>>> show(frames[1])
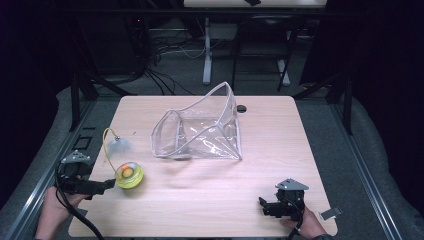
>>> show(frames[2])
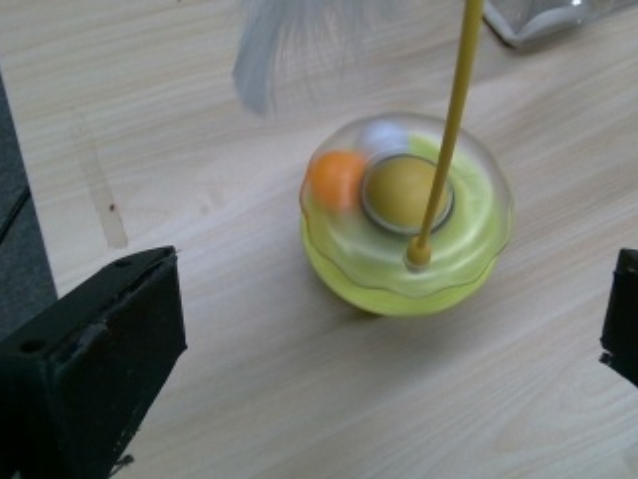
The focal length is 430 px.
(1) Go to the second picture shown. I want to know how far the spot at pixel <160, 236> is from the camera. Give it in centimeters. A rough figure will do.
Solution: 22cm
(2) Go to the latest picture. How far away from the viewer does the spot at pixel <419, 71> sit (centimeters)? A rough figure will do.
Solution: 26cm
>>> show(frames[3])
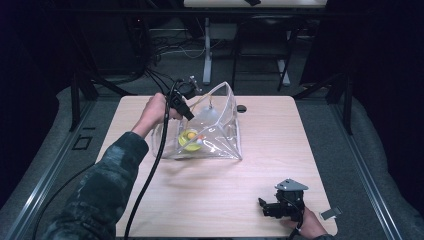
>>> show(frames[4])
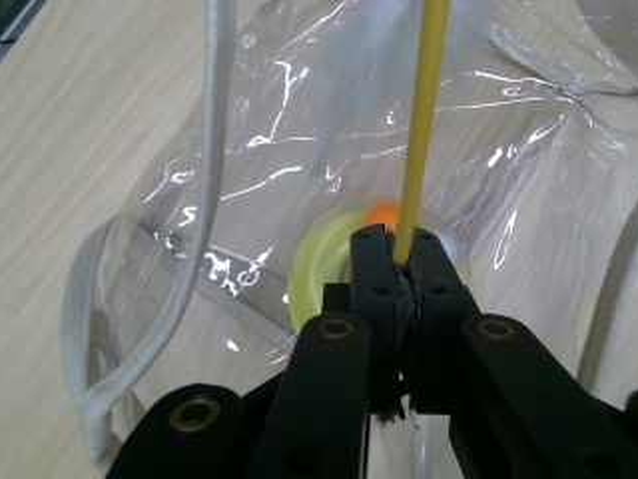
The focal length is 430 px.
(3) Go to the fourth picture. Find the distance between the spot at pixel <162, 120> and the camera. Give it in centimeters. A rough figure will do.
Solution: 30cm
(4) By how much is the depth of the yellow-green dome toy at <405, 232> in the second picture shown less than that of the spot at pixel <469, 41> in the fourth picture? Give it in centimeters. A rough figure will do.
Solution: 11cm
